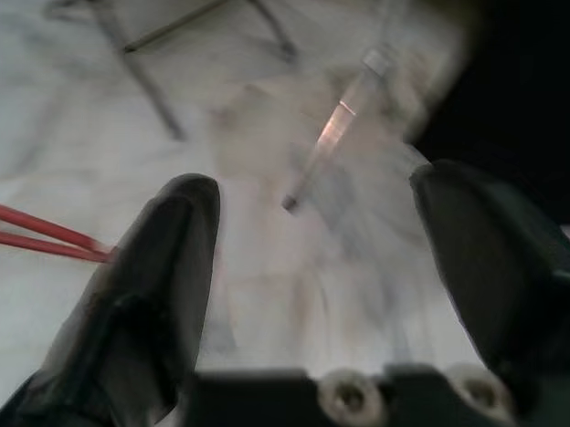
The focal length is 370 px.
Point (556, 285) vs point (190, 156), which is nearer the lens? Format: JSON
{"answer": "point (556, 285)"}
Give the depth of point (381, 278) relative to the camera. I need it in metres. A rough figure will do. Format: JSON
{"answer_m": 0.81}
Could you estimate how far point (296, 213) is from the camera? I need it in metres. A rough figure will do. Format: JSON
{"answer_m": 0.85}
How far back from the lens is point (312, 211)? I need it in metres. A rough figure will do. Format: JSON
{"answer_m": 0.86}
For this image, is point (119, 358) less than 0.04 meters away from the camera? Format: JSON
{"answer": false}
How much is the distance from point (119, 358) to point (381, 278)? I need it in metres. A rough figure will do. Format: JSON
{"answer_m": 0.78}
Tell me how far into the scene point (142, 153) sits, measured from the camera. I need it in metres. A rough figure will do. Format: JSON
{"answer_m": 0.87}
